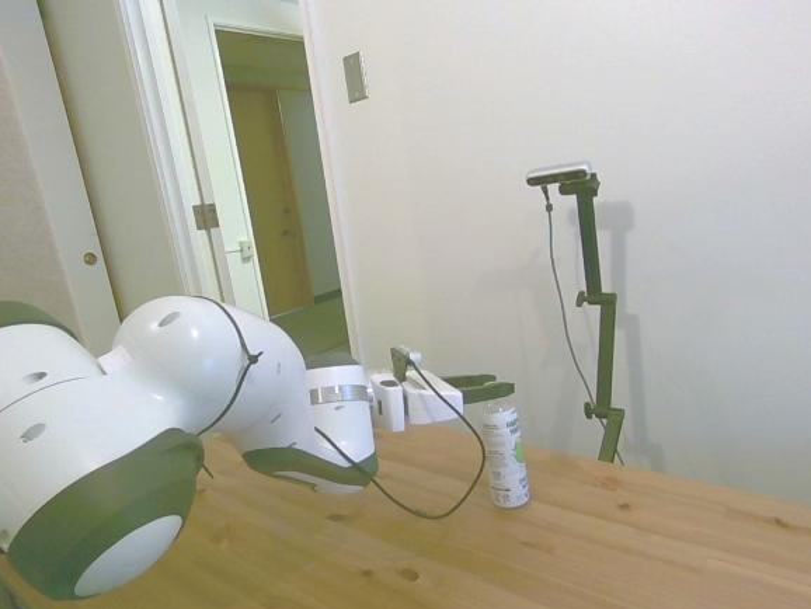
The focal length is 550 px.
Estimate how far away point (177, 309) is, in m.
0.54
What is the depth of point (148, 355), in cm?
53.9
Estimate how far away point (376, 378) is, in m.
0.80
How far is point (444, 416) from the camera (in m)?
0.74
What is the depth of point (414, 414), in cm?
74.6
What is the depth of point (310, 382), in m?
0.69
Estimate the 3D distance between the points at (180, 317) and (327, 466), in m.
0.26
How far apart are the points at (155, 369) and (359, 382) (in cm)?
25.0
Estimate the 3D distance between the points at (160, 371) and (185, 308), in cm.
7.2
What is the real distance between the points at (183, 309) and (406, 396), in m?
0.33
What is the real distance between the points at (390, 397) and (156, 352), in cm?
31.8
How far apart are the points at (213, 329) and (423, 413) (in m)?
0.31
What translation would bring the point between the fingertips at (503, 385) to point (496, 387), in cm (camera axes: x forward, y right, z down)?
-4.6, -2.0, 0.0
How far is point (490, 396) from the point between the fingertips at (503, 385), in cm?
5.7
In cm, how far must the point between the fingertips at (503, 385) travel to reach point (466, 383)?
5.7
